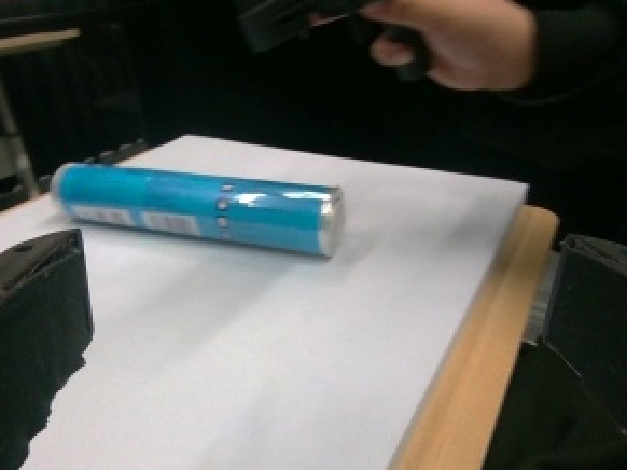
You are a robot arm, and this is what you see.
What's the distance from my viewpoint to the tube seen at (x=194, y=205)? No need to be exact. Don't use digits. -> forty-two centimetres
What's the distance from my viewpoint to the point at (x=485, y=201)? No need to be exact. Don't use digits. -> fifty centimetres
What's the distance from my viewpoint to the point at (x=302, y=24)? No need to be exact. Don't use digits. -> twenty-eight centimetres
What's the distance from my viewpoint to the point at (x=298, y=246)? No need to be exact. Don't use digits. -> forty centimetres
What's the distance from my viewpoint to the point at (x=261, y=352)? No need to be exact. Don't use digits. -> thirty-one centimetres
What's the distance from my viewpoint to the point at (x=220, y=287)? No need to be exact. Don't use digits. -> thirty-eight centimetres
